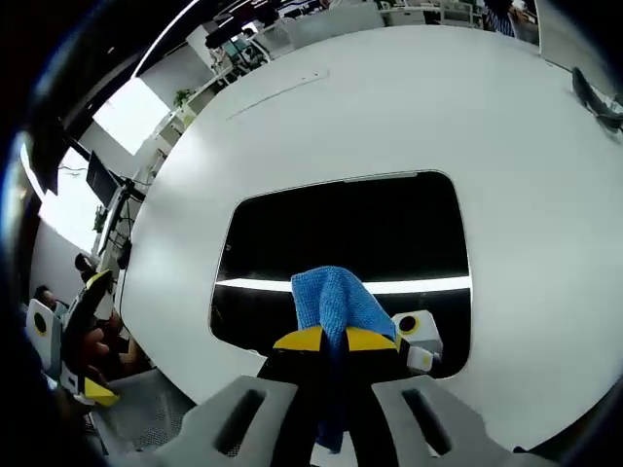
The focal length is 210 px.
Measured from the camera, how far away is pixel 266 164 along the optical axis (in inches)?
9.56

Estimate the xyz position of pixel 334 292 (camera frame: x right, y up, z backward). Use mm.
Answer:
(7, -30, -109)

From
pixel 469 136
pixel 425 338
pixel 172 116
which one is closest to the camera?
pixel 425 338

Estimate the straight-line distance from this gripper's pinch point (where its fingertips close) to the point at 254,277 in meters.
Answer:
0.09

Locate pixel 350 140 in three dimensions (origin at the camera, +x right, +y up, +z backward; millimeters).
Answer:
(32, 106, -206)

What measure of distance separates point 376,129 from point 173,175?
0.48 meters

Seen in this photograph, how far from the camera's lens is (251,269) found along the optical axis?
17.8 cm

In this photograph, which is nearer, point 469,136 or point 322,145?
point 469,136

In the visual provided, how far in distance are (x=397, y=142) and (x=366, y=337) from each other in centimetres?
18.1

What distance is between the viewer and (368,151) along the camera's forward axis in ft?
0.62

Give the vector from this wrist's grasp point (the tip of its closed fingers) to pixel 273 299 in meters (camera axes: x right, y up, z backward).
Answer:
(-0.050, 0.005, -0.030)

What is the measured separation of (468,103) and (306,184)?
0.24 metres

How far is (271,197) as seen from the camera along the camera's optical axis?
8.20 inches

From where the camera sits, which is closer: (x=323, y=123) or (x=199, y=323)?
(x=199, y=323)

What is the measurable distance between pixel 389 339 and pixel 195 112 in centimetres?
429.3

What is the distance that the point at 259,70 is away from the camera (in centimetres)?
60.3

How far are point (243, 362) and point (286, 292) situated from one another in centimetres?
7.9

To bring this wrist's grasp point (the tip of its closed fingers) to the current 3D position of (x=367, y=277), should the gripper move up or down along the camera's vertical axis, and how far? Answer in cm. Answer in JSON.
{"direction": "up", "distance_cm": 2.7}

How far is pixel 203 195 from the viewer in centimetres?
27.9

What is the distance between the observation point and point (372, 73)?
0.27m

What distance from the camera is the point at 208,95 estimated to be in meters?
2.86

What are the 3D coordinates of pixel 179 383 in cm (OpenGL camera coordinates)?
(-17.8, -18.4, -15.9)

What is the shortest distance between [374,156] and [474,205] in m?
0.10

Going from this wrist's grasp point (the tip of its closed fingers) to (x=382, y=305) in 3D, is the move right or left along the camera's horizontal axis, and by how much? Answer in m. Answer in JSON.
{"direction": "right", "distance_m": 0.028}

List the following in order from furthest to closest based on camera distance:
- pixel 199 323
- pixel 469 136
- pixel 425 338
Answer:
pixel 199 323 → pixel 469 136 → pixel 425 338

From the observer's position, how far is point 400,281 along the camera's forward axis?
126mm

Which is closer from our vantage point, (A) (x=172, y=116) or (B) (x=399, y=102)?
(B) (x=399, y=102)
